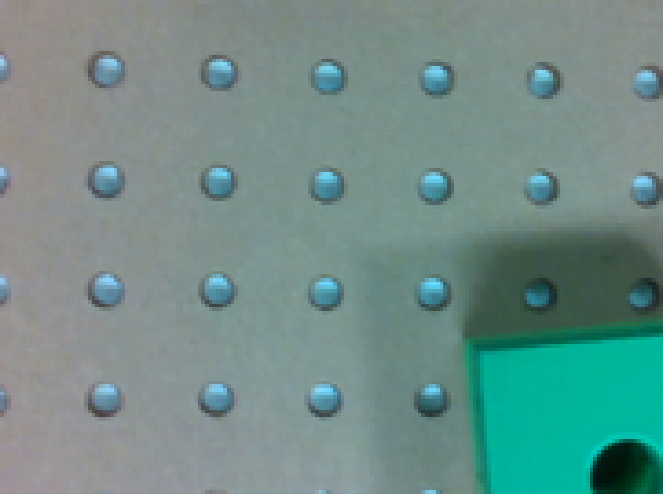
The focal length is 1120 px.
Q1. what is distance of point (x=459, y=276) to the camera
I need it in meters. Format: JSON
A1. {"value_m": 0.254}

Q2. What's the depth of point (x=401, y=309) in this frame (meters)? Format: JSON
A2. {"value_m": 0.255}

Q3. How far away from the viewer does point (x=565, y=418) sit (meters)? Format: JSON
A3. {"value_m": 0.225}

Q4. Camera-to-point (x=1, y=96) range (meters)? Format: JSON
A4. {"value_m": 0.254}

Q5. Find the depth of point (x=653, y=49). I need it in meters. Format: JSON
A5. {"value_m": 0.254}

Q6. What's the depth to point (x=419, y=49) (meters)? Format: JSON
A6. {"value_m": 0.253}

